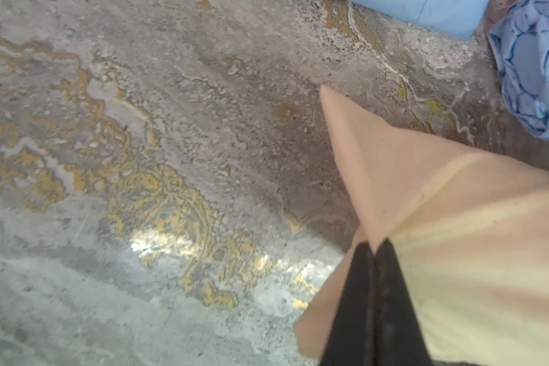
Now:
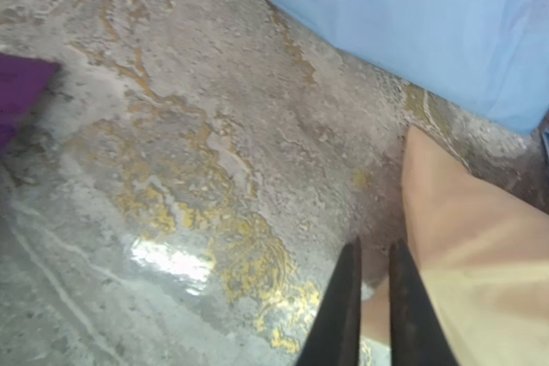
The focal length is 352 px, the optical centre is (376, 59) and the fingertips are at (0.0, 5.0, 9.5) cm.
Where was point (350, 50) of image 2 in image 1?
out of view
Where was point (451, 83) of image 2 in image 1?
out of view
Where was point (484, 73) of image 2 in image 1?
out of view
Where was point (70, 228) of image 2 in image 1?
out of view
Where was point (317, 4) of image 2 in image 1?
out of view
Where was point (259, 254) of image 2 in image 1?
[174, 209]
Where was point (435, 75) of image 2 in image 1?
out of view
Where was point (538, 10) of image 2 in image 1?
out of view
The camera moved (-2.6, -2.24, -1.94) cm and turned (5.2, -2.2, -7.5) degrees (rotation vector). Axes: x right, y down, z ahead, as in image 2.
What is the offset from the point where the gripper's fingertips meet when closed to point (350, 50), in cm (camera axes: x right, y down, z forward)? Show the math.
Same point in image 1: out of view, so can't triangulate
Depth by eye ≈ 14.4 cm
Right of the camera = (x - centre x) · depth / focal length = (350 - 376) · 14.4 / 352 = -1.1 cm
Down from the camera = (y - centre y) · depth / focal length = (50 - 59) · 14.4 / 352 = -0.4 cm
Offset = (right, down, depth) - fingertips = (-1.1, -0.4, 14.4) - (0.0, 5.0, 9.5) = (-1.1, -5.4, 4.9) cm
If I closed now, would that point be between the fingertips? no
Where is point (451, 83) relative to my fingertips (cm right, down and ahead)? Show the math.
Same point in image 1: out of view, so can't triangulate
Depth by eye ≈ 15.1 cm
Right of the camera = (x - centre x) · depth / focal length = (451 - 376) · 15.1 / 352 = 3.2 cm
Down from the camera = (y - centre y) · depth / focal length = (83 - 59) · 15.1 / 352 = 1.0 cm
Offset = (right, down, depth) - fingertips = (3.2, 1.0, 15.1) - (0.0, 5.0, 9.5) = (3.2, -4.0, 5.6) cm
If I closed now, would that point be between the fingertips? no
